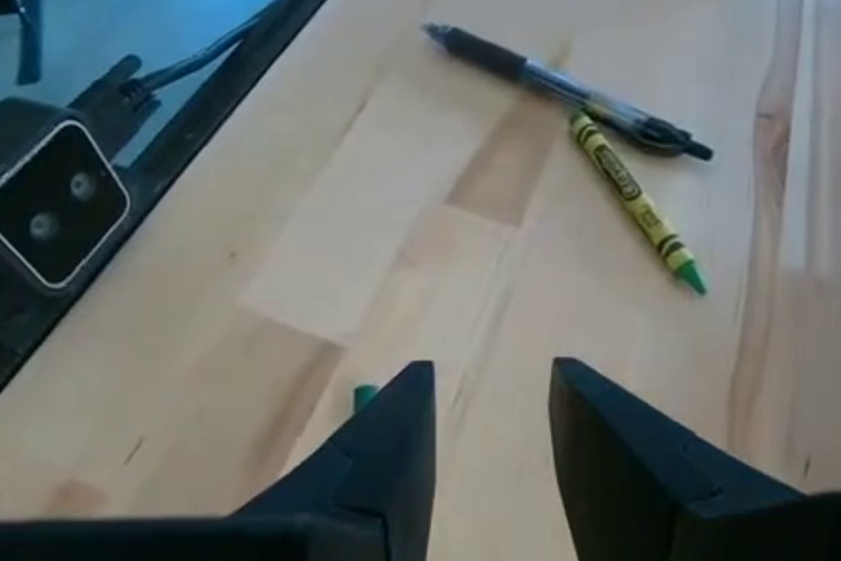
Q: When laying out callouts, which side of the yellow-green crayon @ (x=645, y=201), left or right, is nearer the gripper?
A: left
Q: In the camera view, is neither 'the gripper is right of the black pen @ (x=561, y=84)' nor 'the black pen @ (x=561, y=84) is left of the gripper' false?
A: no
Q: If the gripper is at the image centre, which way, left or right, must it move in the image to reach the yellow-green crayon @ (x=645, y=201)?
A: right
